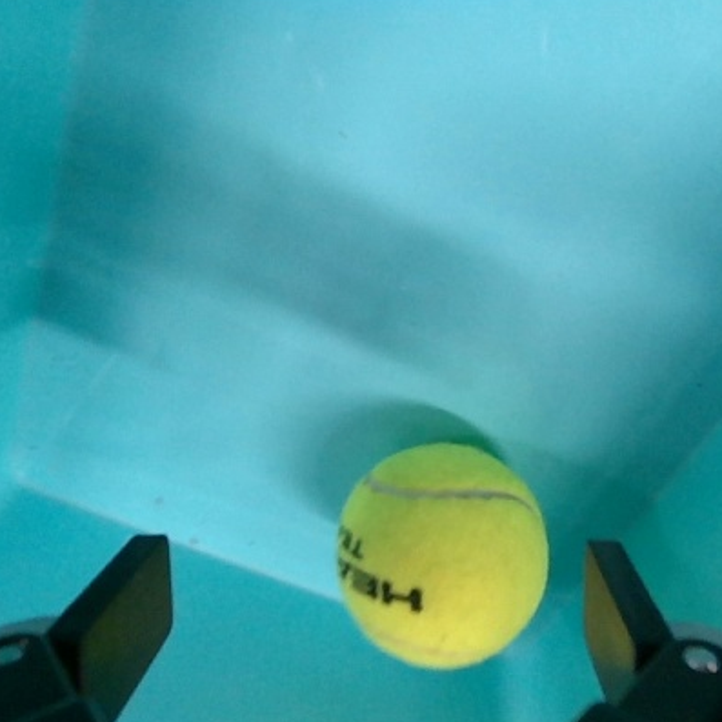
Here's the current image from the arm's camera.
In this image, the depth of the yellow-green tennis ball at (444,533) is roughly 19 cm.
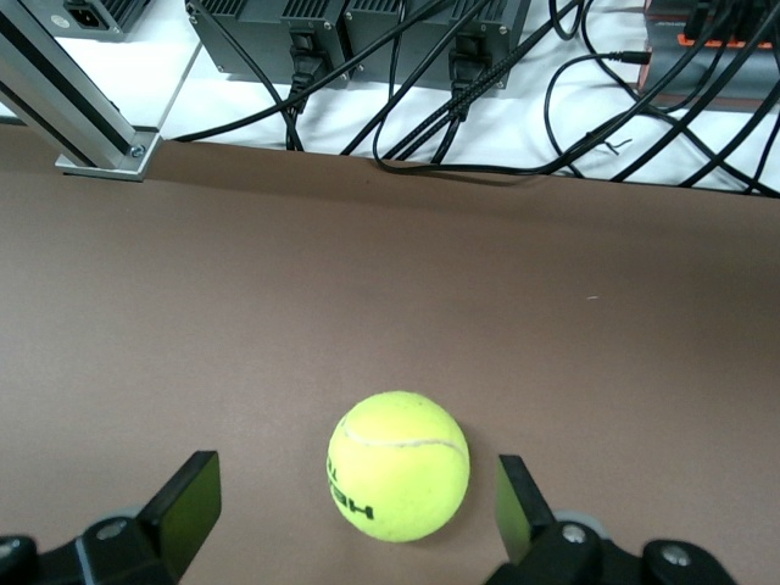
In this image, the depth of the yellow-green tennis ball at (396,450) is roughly 20 cm.
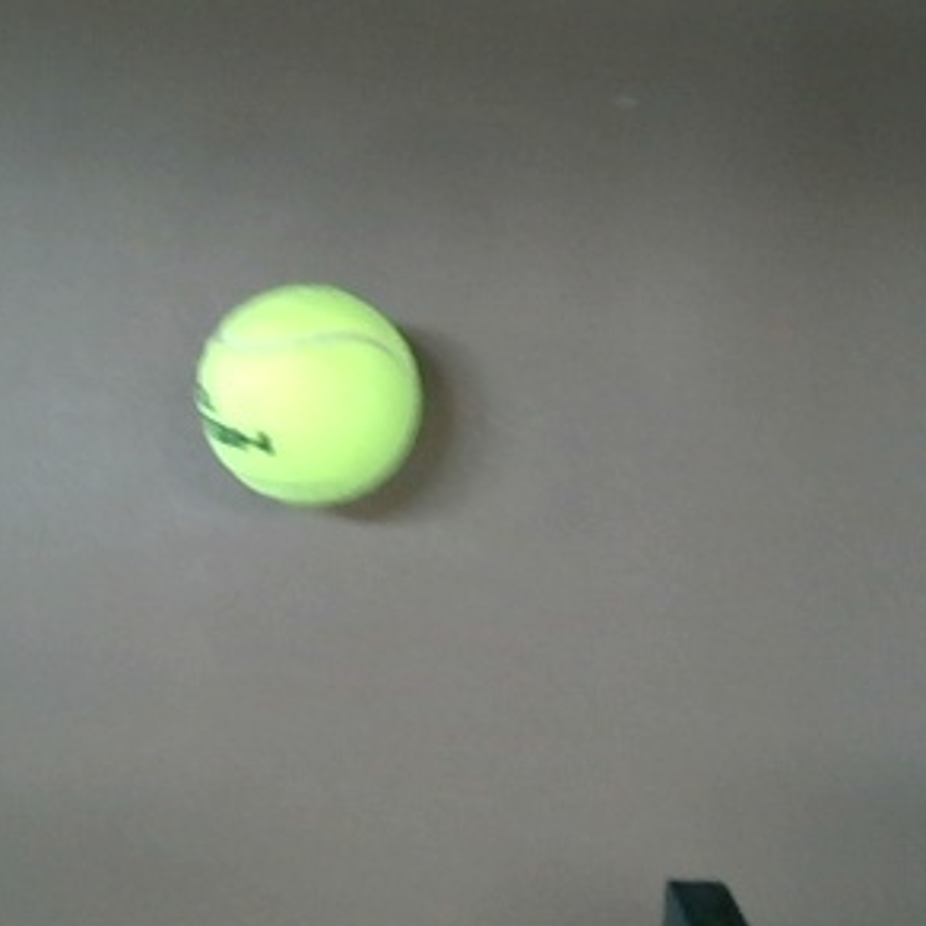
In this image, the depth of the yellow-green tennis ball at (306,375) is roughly 35 cm.
